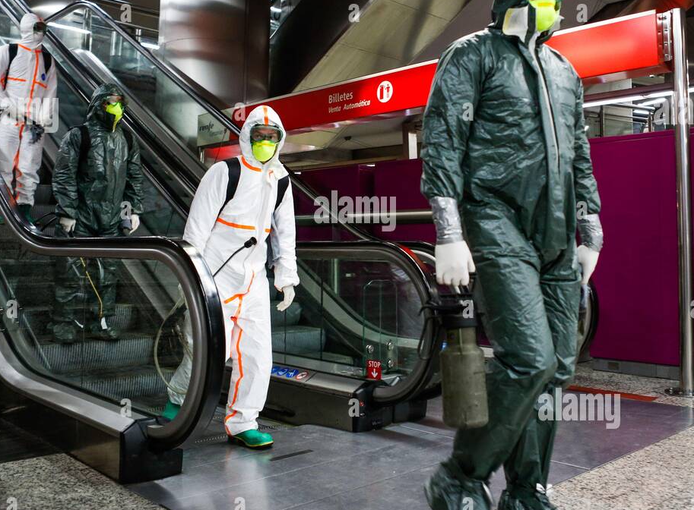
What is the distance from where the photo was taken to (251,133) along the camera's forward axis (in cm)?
401

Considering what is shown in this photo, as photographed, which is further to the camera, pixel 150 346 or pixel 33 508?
pixel 150 346

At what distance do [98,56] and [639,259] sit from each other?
22.6 feet

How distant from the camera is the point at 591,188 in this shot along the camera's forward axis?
100 inches

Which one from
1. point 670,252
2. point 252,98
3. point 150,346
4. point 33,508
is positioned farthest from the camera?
point 252,98

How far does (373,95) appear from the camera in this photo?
23.3ft

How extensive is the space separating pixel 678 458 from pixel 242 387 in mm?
2311

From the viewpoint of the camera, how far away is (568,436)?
3930 mm

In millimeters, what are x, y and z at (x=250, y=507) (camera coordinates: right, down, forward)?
(-397, 1041, 2873)

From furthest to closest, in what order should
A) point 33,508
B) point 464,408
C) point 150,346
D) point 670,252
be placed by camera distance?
1. point 670,252
2. point 150,346
3. point 33,508
4. point 464,408

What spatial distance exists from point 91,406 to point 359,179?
540 cm

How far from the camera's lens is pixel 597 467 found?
131 inches

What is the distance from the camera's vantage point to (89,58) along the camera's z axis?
28.9ft

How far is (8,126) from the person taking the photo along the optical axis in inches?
246

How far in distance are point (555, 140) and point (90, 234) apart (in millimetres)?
4213

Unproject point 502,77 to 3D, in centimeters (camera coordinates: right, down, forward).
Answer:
(53, -61, 235)

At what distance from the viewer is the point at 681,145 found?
5079 mm

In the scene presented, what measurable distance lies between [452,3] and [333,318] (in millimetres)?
6783

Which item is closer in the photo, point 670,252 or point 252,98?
point 670,252

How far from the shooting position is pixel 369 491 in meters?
3.06

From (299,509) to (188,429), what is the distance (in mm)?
634

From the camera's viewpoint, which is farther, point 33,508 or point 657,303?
point 657,303

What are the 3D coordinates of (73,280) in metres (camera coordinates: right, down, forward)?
(-1.51, 0.14, 3.83)
